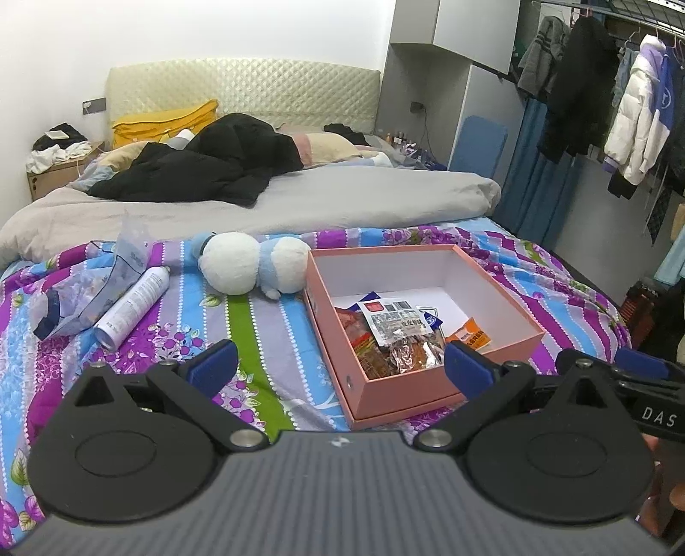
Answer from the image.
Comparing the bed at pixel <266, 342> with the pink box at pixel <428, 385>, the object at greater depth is the bed.
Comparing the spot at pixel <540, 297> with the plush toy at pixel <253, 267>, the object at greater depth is the spot at pixel <540, 297>.
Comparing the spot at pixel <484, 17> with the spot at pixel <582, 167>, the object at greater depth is the spot at pixel <582, 167>.
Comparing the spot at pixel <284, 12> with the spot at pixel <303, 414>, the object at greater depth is the spot at pixel <284, 12>.
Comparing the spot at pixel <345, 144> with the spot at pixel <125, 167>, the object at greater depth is the spot at pixel <345, 144>.
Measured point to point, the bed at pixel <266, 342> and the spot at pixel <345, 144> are 111 centimeters apart.
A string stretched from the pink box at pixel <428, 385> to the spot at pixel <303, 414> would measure 18 centimeters.
